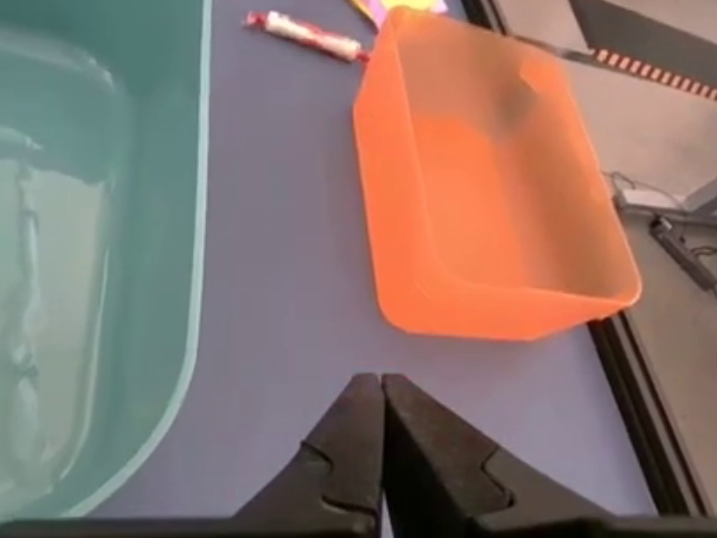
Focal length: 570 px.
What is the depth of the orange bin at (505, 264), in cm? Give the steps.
Actual size ≈ 13.7 cm
Opposite edges: (364, 188), (594, 156)
Size in the image = √((594 - 364)² + (188 - 156)²) = 232 px
Distance = focal length × actual size / size in the image = 570 × 13.7 / 232 = 33.7 cm
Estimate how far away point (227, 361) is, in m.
0.263
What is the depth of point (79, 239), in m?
0.257
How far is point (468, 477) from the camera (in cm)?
6.8
